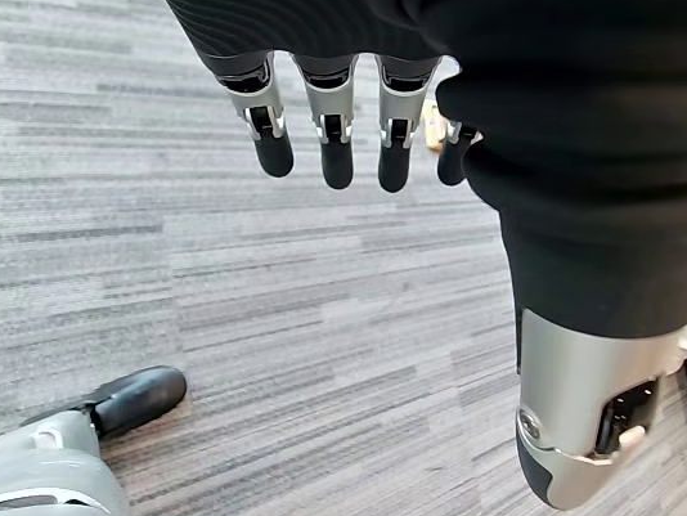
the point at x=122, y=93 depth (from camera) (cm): 60.8
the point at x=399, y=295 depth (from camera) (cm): 74.3
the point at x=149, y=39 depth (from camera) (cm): 63.7
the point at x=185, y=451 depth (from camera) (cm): 55.5
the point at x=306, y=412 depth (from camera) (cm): 63.2
